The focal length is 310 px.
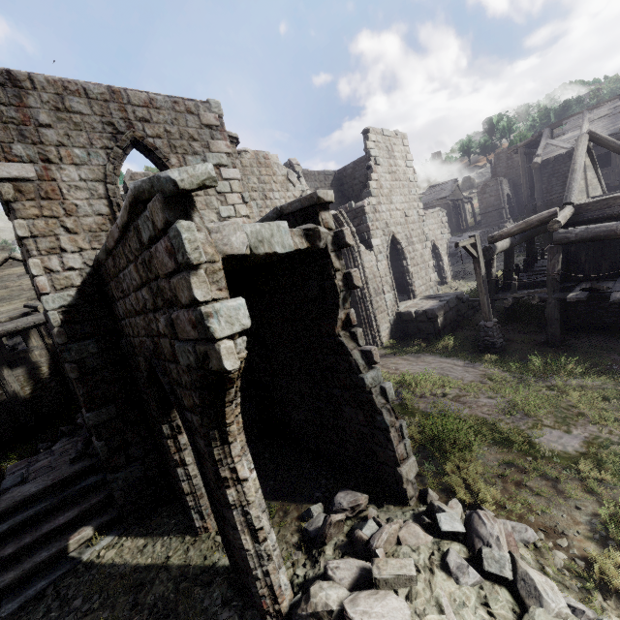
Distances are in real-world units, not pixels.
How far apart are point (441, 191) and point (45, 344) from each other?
181ft

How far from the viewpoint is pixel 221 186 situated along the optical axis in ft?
32.6

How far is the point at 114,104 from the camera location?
26.9 feet

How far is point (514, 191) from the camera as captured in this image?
4381 centimetres

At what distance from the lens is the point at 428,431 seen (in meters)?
8.36

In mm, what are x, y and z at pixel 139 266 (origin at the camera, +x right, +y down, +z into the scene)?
(-2564, -650, 4676)

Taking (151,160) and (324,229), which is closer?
(324,229)

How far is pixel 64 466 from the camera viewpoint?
30.0 feet

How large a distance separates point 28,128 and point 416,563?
38.1 ft

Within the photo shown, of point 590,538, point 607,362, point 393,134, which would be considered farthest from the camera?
point 393,134

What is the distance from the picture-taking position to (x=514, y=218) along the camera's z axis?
43125mm

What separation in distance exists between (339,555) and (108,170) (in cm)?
1001

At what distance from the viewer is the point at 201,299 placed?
338 centimetres

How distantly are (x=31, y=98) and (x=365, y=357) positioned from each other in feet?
31.5

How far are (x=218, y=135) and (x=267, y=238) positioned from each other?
25.3 ft

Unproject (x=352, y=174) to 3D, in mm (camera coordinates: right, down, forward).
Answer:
(2989, -9584, 21984)

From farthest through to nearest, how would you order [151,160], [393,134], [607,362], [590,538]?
[393,134]
[607,362]
[151,160]
[590,538]

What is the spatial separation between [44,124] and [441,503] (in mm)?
11939

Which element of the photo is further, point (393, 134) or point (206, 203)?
point (393, 134)

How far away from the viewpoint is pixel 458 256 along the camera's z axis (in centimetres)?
2795

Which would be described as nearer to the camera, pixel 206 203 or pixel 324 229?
pixel 324 229

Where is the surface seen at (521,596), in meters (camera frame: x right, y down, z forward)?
(3.02, 4.09, 4.43)

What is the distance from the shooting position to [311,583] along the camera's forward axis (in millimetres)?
5234
